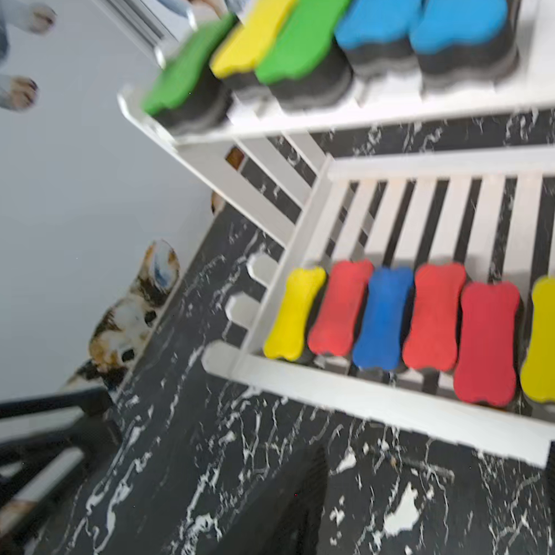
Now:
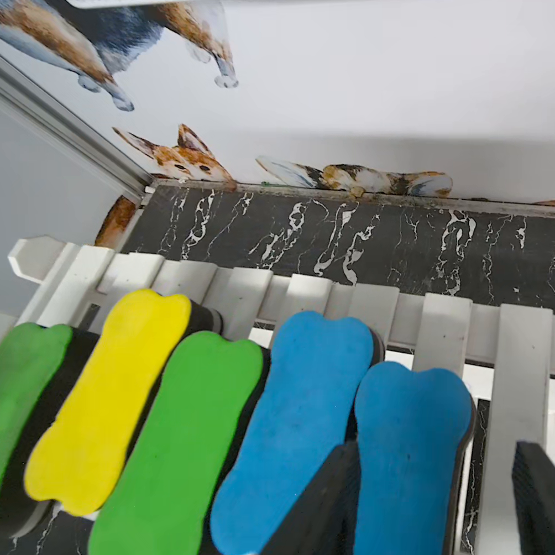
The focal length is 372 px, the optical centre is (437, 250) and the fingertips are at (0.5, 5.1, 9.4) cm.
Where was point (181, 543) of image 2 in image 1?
[317, 47]
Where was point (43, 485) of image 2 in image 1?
[226, 65]
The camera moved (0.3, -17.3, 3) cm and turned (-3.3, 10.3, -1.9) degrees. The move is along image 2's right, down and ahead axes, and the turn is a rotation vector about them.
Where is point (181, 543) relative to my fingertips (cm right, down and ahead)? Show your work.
In image 1: (317, 47)
Lens distortion: small
Corrected for the turn = (317, 47) rotated by (3.3, -10.3, 1.9) degrees = (240, -5)
Disparity in y = -5 − 543 = -548 px
Pixels from centre = -5 − 250 = -255 px
Depth = (focal length × move down − pixels from centre × move ahead) / disparity = (372 × (-17.3) − (-255) × 3) / (-548) = (-6435.6 − (-765)) / (-548) = -5670.6 / (-548) = 10.3 cm
Right of the camera ≈ -7.1 cm
Down from the camera ≈ 7.6 cm
From the fingertips = (right, down, depth) − fingertips = (-7.1, 7.6, 10.3) − (0.5, 5.1, 9.4) = (-7.6, 2.5, 0.9) cm
Between the fingers? no
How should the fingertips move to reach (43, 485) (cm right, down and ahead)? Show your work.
In image 1: (226, 65)
Lens distortion: small
Corrected for the turn = (226, 65) rotated by (3.3, -10.3, 1.9) degrees = (125, 1)
Disparity in y = 1 − 485 = -484 px
Pixels from centre = 1 − 250 = -249 px
Depth = (focal length × move down − pixels from centre × move ahead) / disparity = (372 × (-17.3) − (-249) × 3) / (-484) = (-6435.6 − (-747)) / (-484) = -5688.6 / (-484) = 11.8 cm
Right of the camera ≈ -12.5 cm
Down from the camera ≈ 7.0 cm
From the fingertips = (right, down, depth) − fingertips = (-12.5, 7.0, 11.8) − (0.5, 5.1, 9.4) = (-13.0, 1.9, 2.4) cm
Between the fingers? no
